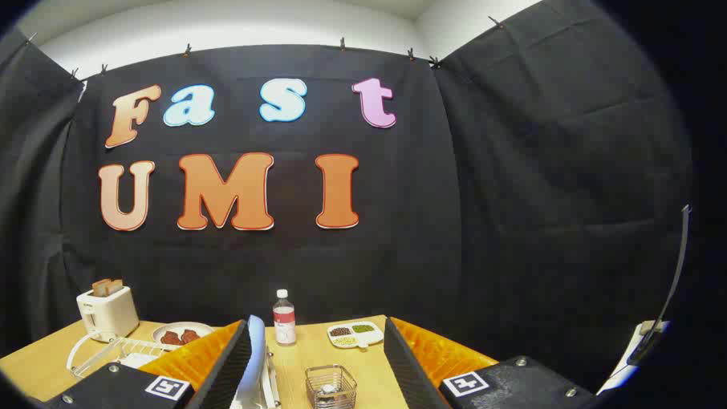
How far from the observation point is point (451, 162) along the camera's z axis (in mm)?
1036

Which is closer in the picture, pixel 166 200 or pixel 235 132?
pixel 166 200

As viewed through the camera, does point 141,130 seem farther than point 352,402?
Yes

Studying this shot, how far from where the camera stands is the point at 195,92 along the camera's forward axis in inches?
32.40

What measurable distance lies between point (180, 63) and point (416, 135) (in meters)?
1.132

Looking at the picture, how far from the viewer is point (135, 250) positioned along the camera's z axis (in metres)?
0.677

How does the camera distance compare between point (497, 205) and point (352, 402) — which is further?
point (497, 205)

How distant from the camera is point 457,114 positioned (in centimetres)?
102.0

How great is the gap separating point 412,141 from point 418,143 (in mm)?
30

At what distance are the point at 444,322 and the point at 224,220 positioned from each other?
37.87 inches

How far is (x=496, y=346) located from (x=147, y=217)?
1.395m

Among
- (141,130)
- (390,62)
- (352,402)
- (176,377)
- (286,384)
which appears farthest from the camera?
(390,62)

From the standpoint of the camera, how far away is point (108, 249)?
635 mm

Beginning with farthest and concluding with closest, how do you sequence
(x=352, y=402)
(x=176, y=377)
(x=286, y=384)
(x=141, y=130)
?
1. (x=141, y=130)
2. (x=286, y=384)
3. (x=352, y=402)
4. (x=176, y=377)

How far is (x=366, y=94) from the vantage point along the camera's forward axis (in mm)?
1038

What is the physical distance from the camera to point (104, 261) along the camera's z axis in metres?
0.623

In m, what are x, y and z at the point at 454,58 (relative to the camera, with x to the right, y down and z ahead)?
(0.460, -0.766, 0.988)

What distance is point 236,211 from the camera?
81.7cm

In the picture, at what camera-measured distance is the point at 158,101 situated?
2.510ft

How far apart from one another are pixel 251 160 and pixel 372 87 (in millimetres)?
637

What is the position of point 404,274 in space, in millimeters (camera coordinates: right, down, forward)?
(164, 299, 955)

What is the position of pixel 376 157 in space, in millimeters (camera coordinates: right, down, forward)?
(55, -207, 1002)

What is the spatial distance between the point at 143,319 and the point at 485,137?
5.074 ft
